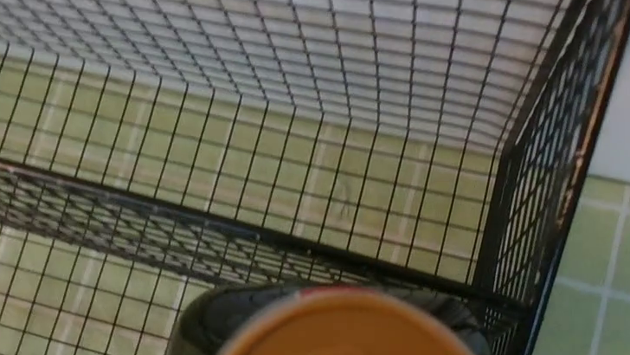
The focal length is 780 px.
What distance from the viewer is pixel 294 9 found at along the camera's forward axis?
0.291 metres

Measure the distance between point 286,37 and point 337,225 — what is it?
108mm

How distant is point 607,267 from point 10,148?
310 mm

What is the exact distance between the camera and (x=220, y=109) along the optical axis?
0.413 meters

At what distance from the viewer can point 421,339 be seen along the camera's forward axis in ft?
0.260

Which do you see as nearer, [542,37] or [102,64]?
[542,37]

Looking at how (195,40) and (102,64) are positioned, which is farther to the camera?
(102,64)

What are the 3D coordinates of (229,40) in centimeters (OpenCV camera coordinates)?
(-3.6, -5.8, 33.3)

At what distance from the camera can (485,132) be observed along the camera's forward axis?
0.351 m

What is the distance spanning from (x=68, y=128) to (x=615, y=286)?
11.33 inches

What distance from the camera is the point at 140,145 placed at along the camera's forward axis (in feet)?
1.359

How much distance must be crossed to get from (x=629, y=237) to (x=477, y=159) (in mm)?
80

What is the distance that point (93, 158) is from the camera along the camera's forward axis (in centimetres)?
41.5

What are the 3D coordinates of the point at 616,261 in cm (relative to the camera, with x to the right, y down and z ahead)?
(14.1, 3.9, 36.9)

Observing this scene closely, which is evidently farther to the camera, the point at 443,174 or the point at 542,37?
the point at 443,174

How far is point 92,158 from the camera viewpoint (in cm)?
41.6

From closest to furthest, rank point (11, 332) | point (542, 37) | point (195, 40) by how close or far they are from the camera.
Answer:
point (542, 37)
point (195, 40)
point (11, 332)

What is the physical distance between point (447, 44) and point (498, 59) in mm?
20

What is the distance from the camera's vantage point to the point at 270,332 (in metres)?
0.079

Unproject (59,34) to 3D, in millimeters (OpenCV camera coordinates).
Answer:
(-122, -68, 379)

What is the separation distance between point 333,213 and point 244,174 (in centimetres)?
5.1

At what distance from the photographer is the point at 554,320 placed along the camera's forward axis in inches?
14.33

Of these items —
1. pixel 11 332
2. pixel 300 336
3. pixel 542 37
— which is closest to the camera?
pixel 300 336
